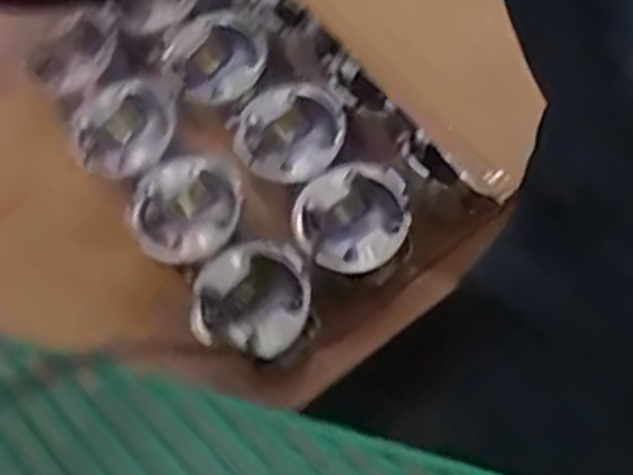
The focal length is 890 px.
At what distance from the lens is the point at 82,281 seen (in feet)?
3.19

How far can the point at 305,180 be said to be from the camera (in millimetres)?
905

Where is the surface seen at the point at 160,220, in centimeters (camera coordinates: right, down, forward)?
(-15.7, -1.8, 90.1)

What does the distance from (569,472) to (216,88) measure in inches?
24.56

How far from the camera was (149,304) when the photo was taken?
108.9 cm

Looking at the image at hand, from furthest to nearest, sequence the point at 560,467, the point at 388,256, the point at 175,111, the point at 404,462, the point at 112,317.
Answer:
the point at 112,317 > the point at 175,111 > the point at 388,256 > the point at 560,467 > the point at 404,462

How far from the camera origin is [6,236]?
82.2 cm

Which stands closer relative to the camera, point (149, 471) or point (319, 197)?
point (149, 471)

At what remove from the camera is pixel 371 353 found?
880 mm

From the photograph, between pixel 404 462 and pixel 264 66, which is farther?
pixel 264 66

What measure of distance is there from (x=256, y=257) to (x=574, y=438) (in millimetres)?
457

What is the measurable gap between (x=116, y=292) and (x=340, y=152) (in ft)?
1.07

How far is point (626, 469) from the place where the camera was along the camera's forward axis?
17.97 inches

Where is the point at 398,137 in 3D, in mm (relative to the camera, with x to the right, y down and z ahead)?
(84, -103, 902)

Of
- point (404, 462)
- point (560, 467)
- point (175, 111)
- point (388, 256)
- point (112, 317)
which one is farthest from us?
point (112, 317)

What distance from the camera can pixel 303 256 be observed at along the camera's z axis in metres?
0.84

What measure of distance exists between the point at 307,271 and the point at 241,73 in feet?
0.82

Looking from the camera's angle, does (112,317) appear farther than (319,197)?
Yes

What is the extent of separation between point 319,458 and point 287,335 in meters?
0.53

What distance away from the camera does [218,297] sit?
33.70 inches

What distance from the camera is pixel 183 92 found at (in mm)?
947

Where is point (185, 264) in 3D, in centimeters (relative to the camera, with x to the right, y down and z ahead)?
(-12.9, 2.7, 88.8)

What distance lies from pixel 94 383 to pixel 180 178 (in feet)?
2.02
